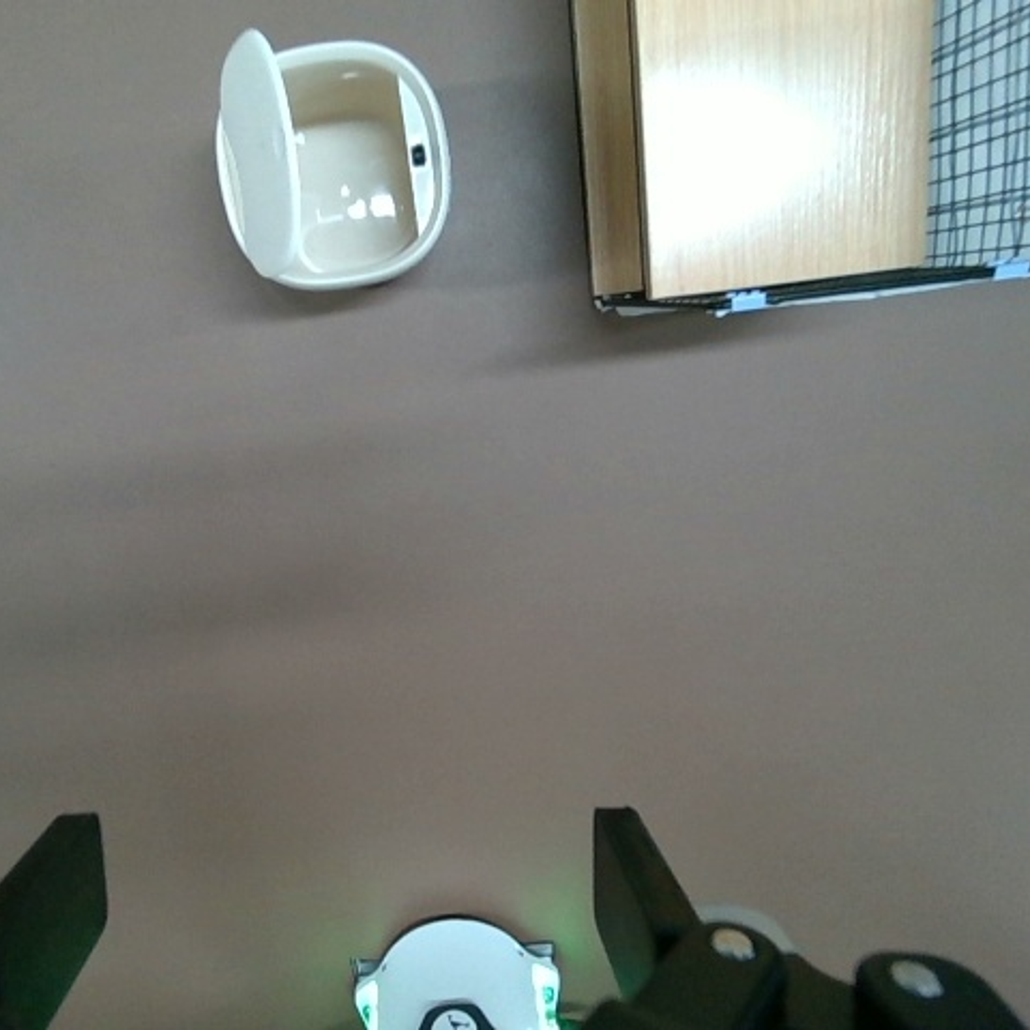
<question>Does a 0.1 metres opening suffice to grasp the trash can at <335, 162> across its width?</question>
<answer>No</answer>
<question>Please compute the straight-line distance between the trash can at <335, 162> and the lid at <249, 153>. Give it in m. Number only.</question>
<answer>0.162</answer>
